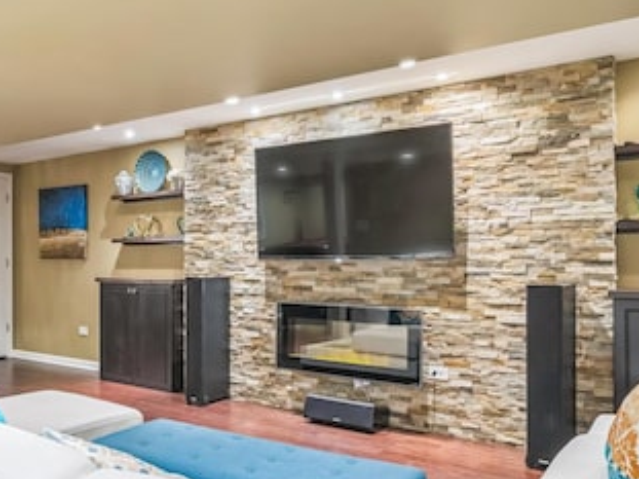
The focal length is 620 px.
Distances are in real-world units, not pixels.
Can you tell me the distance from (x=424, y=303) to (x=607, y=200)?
1.29 metres

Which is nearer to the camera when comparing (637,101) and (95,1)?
(95,1)

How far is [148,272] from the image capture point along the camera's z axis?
6089 millimetres

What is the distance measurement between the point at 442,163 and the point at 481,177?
10.6 inches

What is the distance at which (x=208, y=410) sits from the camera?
4865mm

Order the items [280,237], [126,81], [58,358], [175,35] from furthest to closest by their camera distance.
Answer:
[58,358] → [280,237] → [126,81] → [175,35]

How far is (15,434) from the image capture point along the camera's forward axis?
93cm

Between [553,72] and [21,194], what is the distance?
5.86 metres

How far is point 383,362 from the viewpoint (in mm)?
4653

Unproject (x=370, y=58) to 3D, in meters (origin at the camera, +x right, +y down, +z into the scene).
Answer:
(0.24, -0.94, 3.37)

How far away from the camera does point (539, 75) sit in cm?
425

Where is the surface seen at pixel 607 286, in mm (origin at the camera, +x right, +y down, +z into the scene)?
(1673, 292, 4025)

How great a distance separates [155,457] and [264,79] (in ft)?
7.39

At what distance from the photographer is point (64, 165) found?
6.72 m

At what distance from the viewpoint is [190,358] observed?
501 centimetres

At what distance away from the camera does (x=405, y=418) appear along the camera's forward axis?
4.55 metres

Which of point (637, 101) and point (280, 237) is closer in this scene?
point (637, 101)

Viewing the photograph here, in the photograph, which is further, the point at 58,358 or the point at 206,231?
the point at 58,358

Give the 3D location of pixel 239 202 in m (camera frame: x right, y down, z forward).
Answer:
(-0.72, -0.32, 5.34)

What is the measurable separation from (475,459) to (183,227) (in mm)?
3176

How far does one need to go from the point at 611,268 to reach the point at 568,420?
943 millimetres

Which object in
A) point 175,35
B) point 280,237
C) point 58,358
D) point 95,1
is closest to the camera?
point 95,1

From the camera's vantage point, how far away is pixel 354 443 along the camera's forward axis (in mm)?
4136
